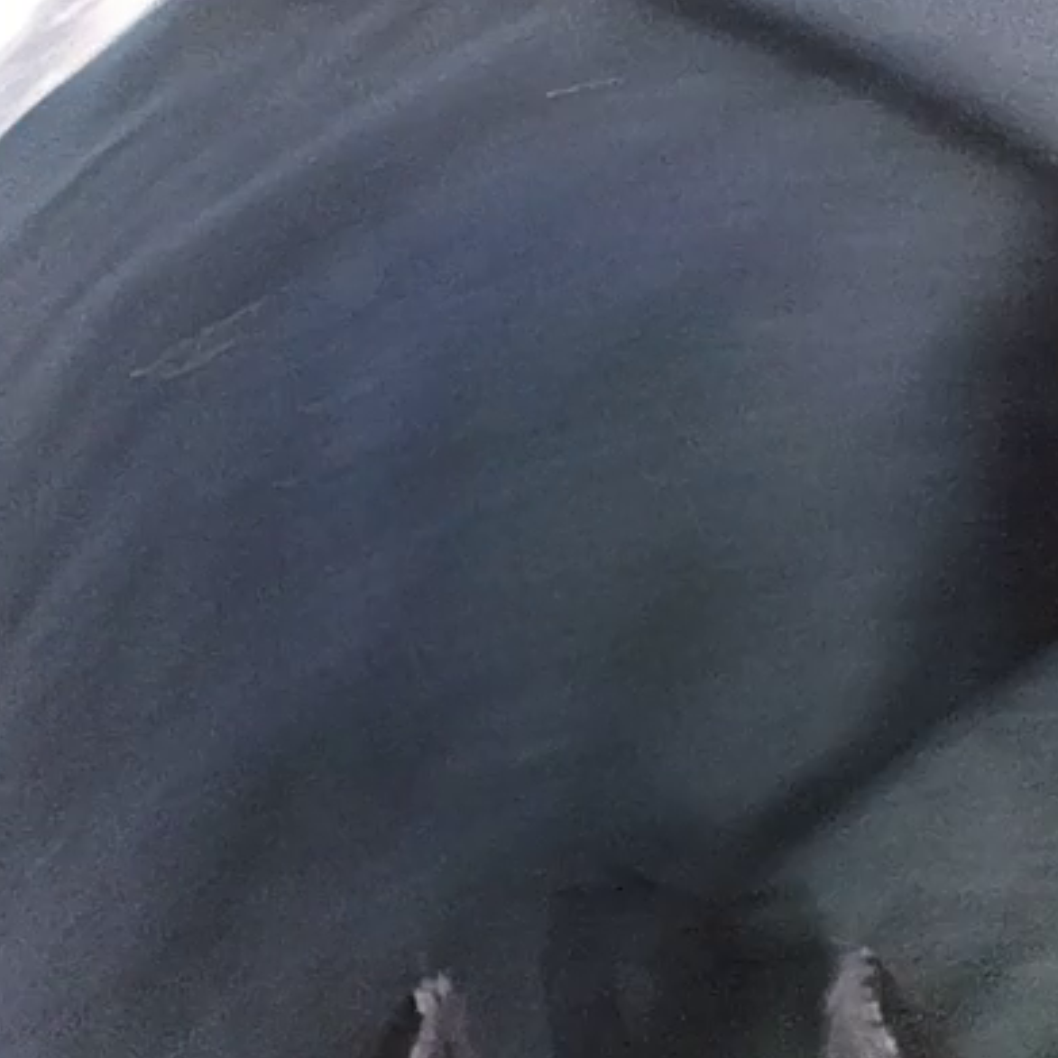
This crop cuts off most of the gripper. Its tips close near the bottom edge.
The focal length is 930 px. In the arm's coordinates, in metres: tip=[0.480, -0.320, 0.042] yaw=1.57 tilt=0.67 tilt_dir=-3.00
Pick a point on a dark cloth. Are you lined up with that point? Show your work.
Dark cloth: at (610, 347)
Going straight down, the gripper lands at: (667, 972)
Offset right in the image ≈ -0.007 m
Offset up in the image ≈ 0.084 m
Image right, in the arm's axes = (cos(yaw), sin(yaw)) = (cos(1.57), sin(1.57)) = (0.001, 1.000)
Image up, in the arm's axes = (-sin(yaw), cos(yaw)) = (-1.000, 0.001)
Move = offset right * image right + offset up * image up = -0.007 * (0.001, 1.000) + 0.084 * (-1.000, 0.001) = (-0.084, -0.007) m
Target = tip + move = (0.480, -0.320) + (-0.084, -0.007) = (0.396, -0.327) m
Distance to move = sqrt((-0.084)^2 + (-0.007)^2) = 0.084 m
Lined up (within 0.02 m)? 0.084 >= 0.02, so no
